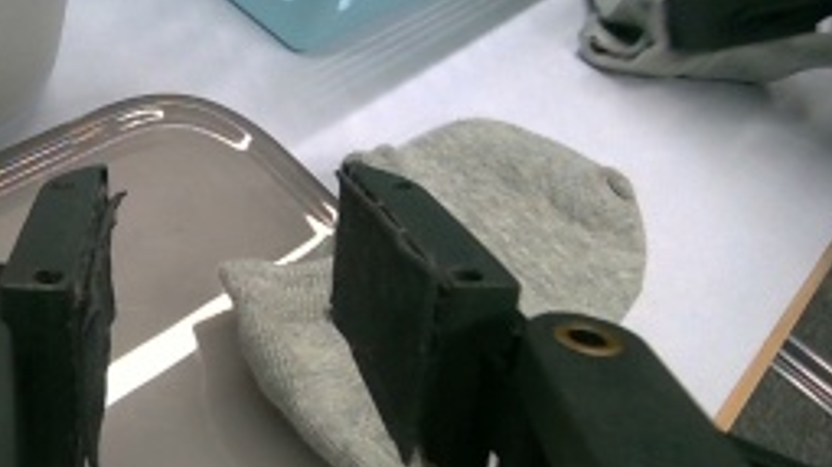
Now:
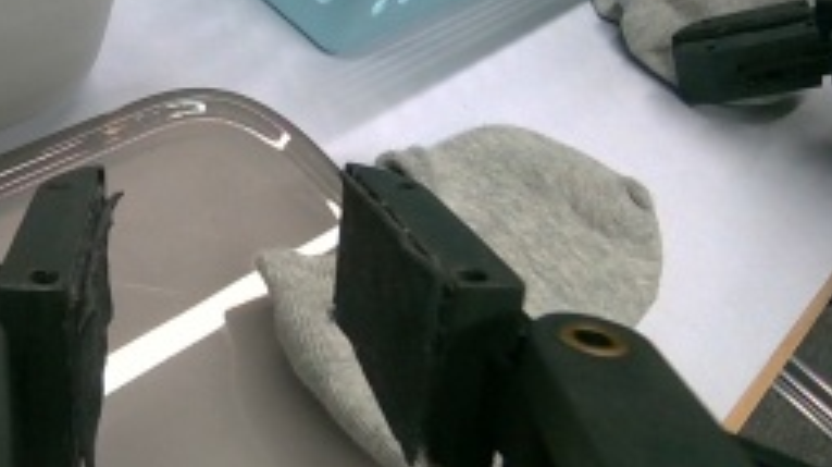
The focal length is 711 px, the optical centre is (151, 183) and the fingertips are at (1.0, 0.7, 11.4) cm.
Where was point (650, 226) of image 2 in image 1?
[632, 217]
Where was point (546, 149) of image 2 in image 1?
[523, 142]
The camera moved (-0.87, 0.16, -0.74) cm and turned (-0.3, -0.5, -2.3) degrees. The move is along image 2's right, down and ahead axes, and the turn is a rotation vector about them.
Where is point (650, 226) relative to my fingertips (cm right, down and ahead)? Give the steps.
Same point in image 1: (632, 217)
Lens distortion: small, but the parallax is too slight for a reliable depth
Estimated depth ≈ 21.7 cm
Right of the camera ≈ 15.4 cm
Down from the camera ≈ 1.3 cm
Offset = (right, down, depth) - fingertips = (15.4, 1.3, 21.7) - (1.0, 0.7, 11.4) = (14.4, 0.6, 10.3) cm
If I closed now, would that point be between the fingertips? no
